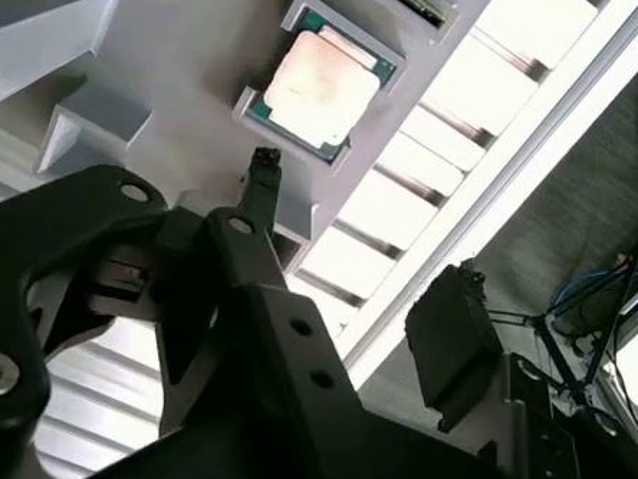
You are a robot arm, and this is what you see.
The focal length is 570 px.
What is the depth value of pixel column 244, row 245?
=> about 10.6 centimetres
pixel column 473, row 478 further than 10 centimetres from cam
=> no
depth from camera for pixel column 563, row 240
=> about 130.2 centimetres
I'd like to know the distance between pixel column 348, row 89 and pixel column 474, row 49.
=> about 6.6 centimetres
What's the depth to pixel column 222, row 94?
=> about 27.9 centimetres
